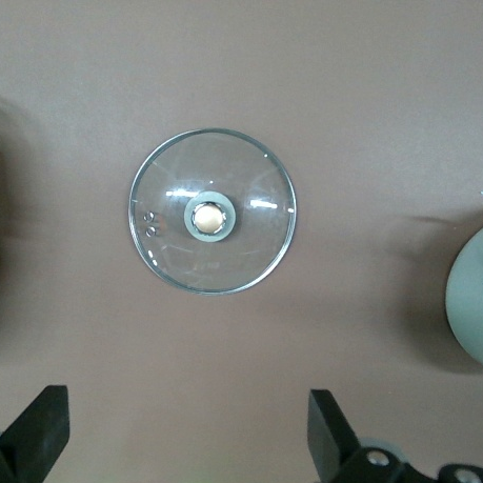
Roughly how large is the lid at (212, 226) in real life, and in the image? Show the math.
Physical size ≈ 24.0 cm
Edge pixels: (212, 128), (212, 294)
Size in pixels = 294 - 128 = 166 px
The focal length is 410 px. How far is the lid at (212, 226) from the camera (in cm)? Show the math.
Depth = focal length · physical size / size in pixels = 410 · 24.0 / 166 = 59.3 cm
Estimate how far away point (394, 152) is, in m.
0.573
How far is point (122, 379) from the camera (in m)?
0.649
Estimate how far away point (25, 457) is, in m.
0.118
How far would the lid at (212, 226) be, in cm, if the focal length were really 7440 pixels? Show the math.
Depth = focal length · physical size / size in pixels = 7440 · 24.0 / 166 = 1075.7 cm
